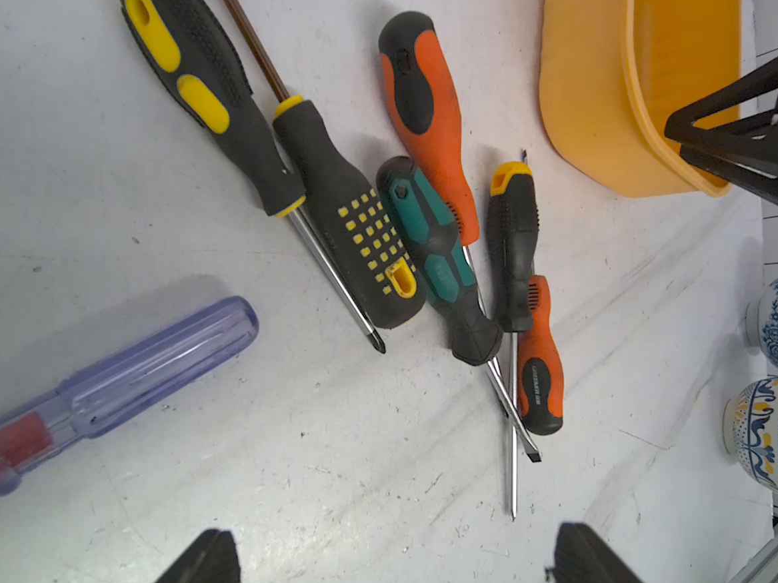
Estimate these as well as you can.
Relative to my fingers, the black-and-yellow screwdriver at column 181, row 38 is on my left.
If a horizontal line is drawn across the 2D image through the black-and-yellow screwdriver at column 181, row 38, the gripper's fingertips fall below it.
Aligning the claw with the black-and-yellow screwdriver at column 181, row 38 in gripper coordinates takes 0.060 meters to the left and 0.090 meters up.
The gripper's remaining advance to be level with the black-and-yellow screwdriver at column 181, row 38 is 0.093 meters.
